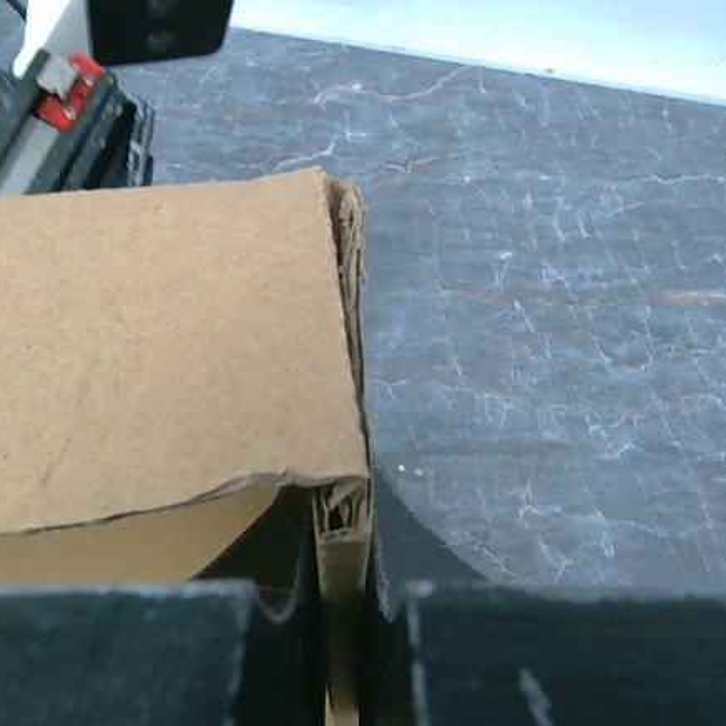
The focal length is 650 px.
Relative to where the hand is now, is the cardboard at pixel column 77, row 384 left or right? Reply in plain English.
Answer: Left, I think.
